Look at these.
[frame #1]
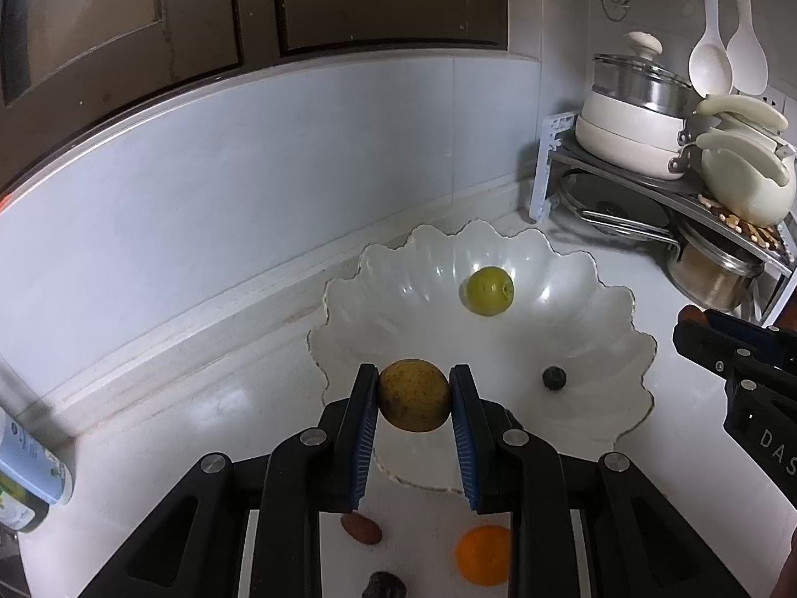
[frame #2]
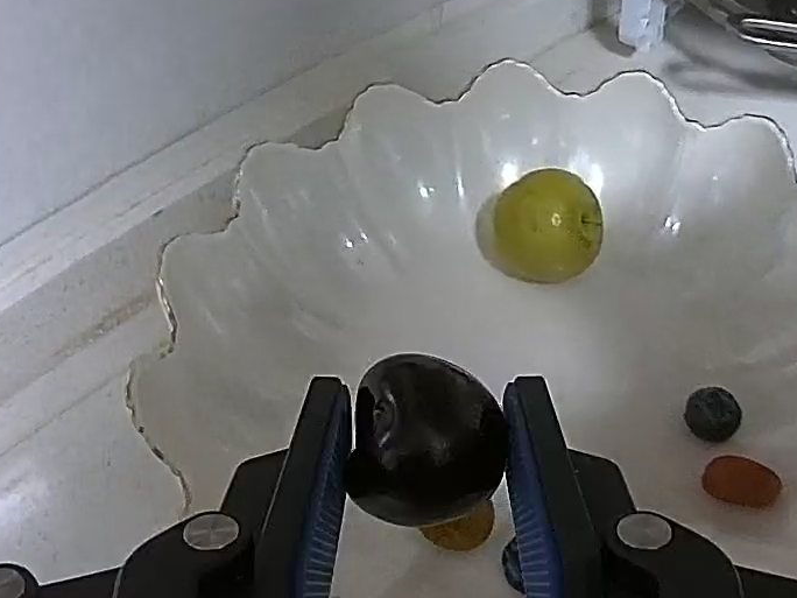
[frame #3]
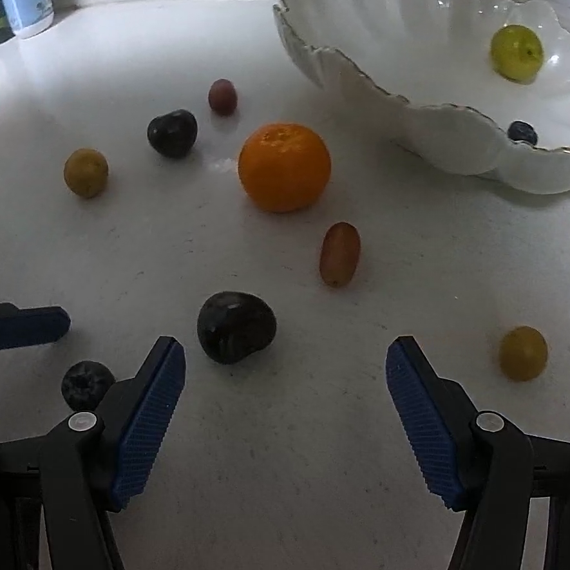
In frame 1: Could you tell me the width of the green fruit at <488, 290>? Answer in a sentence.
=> I'd say 5.5 centimetres.
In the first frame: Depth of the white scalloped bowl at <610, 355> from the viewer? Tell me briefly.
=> Around 26.2 centimetres.
